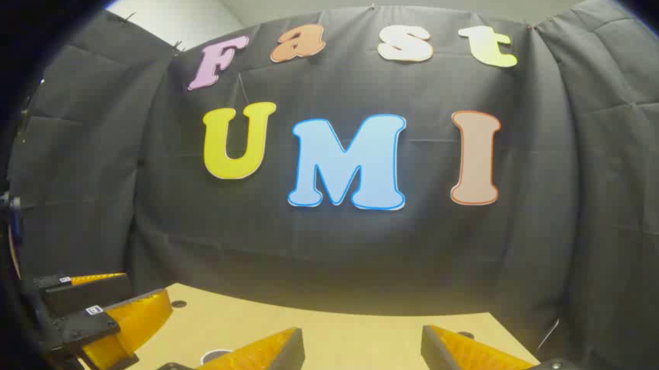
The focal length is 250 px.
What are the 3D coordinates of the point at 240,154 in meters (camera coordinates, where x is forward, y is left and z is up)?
(0.800, 0.291, 0.126)

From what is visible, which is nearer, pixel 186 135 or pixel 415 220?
pixel 415 220

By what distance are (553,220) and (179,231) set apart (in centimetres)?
127.5

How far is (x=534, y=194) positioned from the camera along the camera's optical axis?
21.37 inches

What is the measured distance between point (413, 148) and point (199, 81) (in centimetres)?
87.8

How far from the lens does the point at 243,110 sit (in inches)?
31.45

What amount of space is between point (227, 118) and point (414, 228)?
731mm

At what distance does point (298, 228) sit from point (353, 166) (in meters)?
0.260

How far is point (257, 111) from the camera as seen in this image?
776mm

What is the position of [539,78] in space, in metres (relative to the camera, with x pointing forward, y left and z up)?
(0.521, -0.610, 0.434)

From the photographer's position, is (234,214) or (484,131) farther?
(234,214)

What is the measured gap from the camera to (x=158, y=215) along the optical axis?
830 millimetres

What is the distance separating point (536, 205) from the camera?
54.0cm

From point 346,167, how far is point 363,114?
0.178m

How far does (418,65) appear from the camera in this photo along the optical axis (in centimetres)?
64.0

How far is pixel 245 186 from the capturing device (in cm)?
78.6

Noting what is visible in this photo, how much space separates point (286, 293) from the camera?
75.2 cm

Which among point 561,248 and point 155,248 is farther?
point 155,248

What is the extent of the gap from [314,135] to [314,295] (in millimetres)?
548

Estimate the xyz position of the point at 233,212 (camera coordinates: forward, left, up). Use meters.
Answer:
(0.799, 0.319, -0.090)

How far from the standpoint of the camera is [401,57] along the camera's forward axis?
25.67 inches
